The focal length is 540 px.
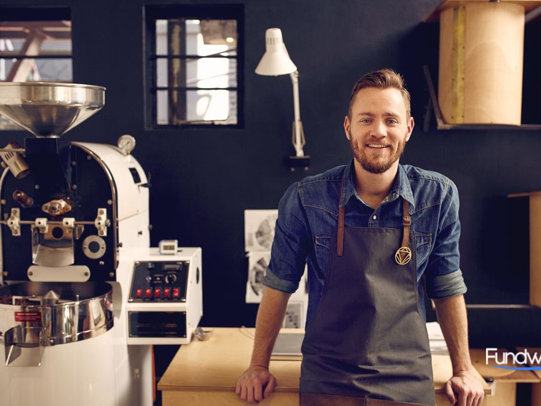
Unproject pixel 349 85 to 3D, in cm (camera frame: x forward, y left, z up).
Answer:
(290, -43, 64)

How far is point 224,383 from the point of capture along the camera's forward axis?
2014 millimetres

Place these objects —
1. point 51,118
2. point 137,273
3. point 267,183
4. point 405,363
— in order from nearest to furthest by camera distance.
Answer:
point 405,363
point 51,118
point 137,273
point 267,183

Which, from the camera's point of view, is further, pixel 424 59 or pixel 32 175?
pixel 424 59

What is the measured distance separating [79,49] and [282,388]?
211 cm

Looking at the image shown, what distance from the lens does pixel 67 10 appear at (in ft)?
9.99

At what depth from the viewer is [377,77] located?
181cm

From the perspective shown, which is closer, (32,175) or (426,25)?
(32,175)

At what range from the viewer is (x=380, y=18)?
287 centimetres

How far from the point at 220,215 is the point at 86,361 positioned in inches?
43.3

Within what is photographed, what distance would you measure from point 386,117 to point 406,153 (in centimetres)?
116

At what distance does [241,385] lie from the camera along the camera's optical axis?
193cm

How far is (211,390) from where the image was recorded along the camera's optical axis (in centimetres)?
199

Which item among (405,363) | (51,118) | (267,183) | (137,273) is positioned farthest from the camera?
(267,183)

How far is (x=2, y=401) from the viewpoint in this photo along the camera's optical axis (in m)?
2.14

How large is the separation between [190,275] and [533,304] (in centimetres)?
176

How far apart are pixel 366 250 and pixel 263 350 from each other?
520mm

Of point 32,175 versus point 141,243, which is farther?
point 141,243

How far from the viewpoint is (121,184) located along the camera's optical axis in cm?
234

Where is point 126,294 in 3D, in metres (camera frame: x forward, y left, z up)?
(2.43, 0.65, -0.41)

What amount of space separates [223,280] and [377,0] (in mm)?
1747

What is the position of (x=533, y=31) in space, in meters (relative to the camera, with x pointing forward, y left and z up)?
(2.84, -1.40, 0.91)

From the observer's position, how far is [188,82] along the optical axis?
316cm
